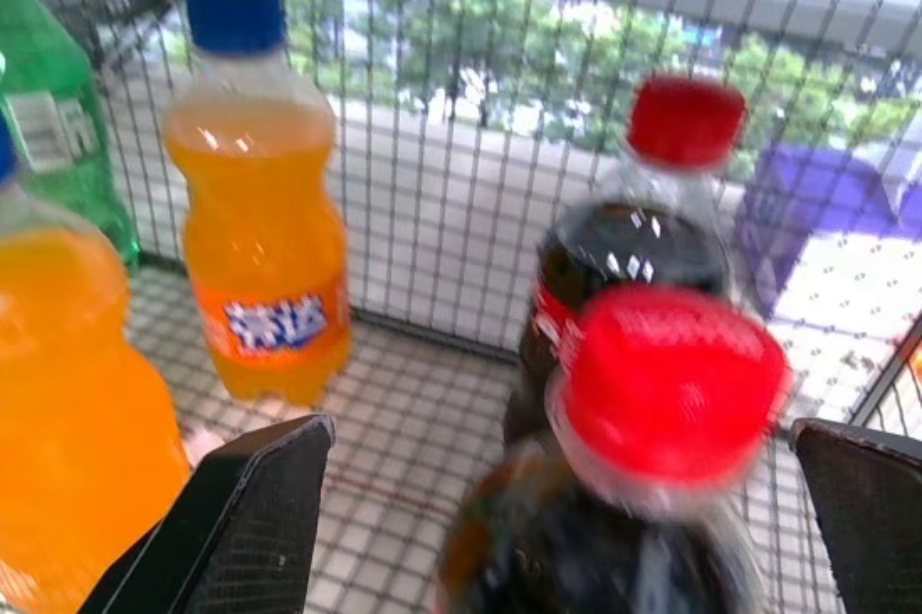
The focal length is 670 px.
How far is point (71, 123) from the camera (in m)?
0.317
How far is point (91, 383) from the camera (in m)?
0.169
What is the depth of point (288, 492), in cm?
8.3
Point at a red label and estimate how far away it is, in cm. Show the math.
Pixel: (259, 331)
Edges: (203, 326), (349, 316)
Size in pixels = sqrt((349 - 203)**2 + (326 - 316)**2) = 146 px
Physical size ~ 6.7 cm
Distance = focal length * physical size / size in pixels = 670 * 6.7 / 146 = 30.7 cm
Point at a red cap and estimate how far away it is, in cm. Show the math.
Pixel: (672, 386)
Edges: (573, 337), (764, 432)
Size in pixels = sqrt((764 - 573)**2 + (432 - 337)**2) = 213 px
Physical size ~ 2.9 cm
Distance = focal length * physical size / size in pixels = 670 * 2.9 / 213 = 9.1 cm
